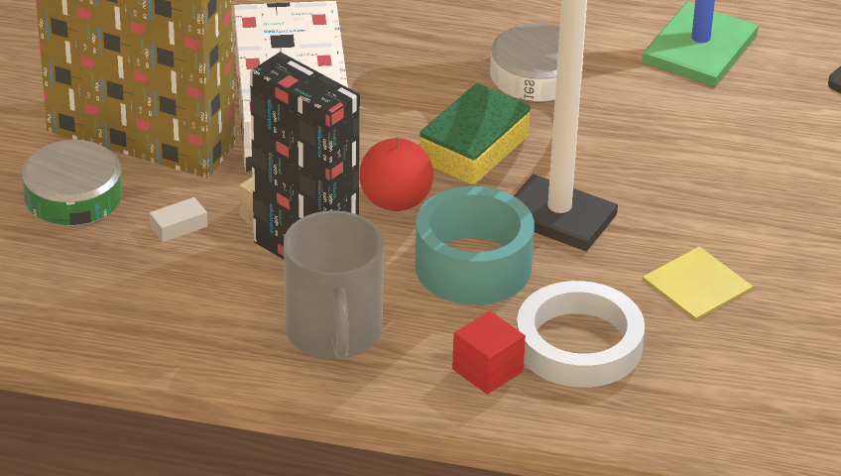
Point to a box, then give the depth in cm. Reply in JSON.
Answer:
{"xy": [300, 147], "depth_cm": 217.6}

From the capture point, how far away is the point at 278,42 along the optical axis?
95.16 inches

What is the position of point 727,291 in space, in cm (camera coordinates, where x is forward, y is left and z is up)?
(224.7, -25.8, -4.5)

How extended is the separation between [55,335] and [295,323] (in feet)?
0.65

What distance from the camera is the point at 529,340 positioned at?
7.097 feet

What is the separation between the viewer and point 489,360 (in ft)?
6.97

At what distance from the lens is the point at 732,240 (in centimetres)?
230.4

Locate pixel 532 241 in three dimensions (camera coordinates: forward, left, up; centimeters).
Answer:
(223.4, -9.3, -0.3)

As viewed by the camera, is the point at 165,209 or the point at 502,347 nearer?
the point at 502,347

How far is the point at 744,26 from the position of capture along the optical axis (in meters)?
2.52

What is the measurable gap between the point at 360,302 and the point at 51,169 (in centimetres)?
33.1

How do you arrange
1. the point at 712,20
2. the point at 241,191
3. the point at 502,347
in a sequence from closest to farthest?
the point at 502,347 → the point at 241,191 → the point at 712,20

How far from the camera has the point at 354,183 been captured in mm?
2204

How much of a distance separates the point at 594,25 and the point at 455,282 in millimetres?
427

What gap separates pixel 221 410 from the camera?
7.031ft

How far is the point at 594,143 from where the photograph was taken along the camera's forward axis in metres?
2.40

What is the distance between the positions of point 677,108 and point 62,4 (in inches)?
22.39

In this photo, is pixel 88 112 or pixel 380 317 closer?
pixel 380 317
